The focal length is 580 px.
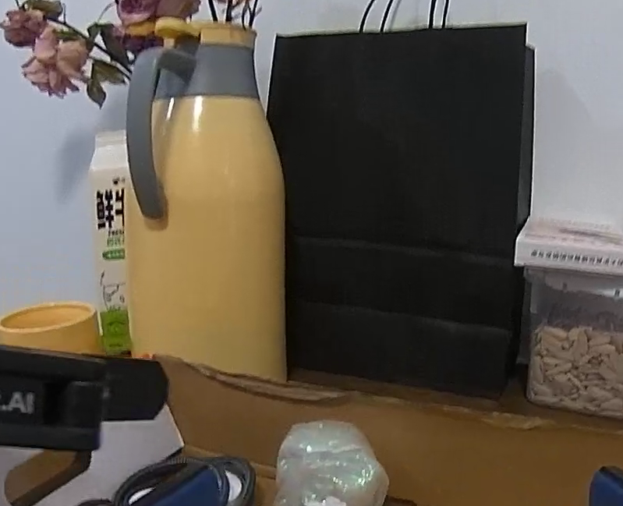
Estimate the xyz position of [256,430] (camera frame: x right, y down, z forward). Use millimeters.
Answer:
(-36, 110, 353)

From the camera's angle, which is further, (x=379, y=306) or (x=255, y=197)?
(x=379, y=306)

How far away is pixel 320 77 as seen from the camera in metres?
0.55

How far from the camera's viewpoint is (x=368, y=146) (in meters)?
0.53

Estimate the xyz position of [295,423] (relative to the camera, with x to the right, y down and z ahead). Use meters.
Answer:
(-0.010, 0.096, 0.319)

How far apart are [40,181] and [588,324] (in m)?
0.83

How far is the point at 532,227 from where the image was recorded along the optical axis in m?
0.48

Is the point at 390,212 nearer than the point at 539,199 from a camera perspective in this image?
Yes

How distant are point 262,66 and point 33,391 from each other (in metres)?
0.61

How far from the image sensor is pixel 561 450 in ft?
0.88

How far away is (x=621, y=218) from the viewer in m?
0.52

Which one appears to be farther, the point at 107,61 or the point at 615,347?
the point at 107,61

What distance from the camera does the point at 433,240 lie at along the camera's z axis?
49.8 cm

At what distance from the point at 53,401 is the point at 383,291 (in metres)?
0.43

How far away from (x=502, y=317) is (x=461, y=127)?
167 mm

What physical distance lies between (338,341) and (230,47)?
286 mm

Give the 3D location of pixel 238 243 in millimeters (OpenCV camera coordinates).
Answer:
(-57, -8, 450)

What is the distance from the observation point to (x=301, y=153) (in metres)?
0.56

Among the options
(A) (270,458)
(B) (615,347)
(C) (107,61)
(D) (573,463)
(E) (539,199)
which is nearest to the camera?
(D) (573,463)

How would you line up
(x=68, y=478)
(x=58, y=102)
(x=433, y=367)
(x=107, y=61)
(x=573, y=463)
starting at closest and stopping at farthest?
(x=573, y=463) → (x=68, y=478) → (x=433, y=367) → (x=107, y=61) → (x=58, y=102)

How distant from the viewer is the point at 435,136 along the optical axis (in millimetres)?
489

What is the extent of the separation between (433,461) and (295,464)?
0.08 meters

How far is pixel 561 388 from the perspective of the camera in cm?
44.8
